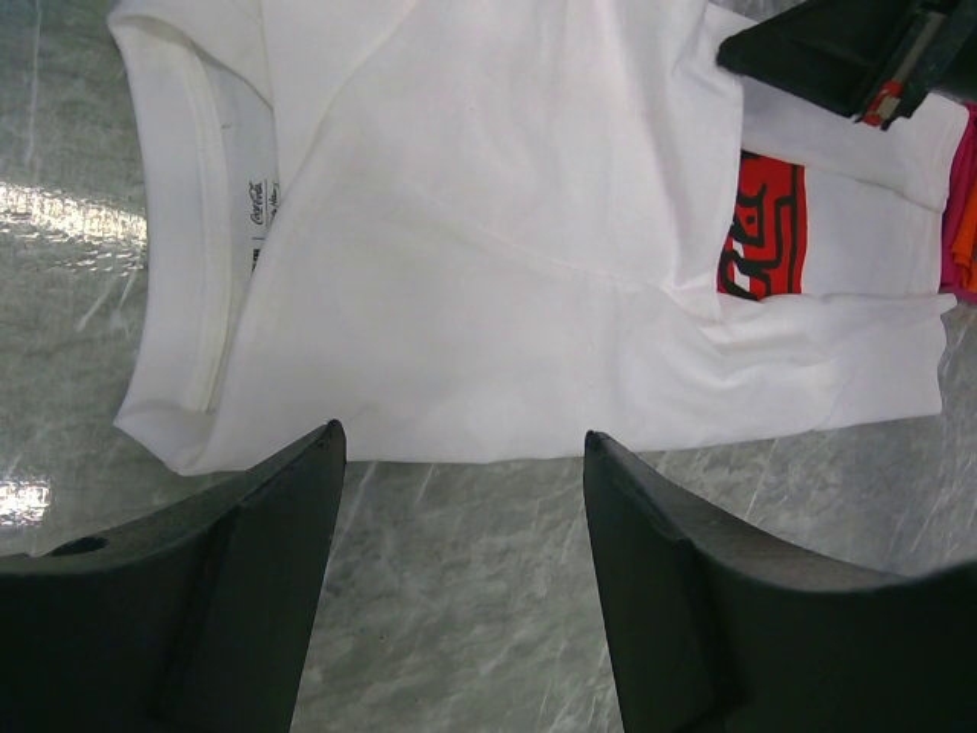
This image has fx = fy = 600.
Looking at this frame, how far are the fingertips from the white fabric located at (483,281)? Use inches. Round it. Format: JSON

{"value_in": 6}

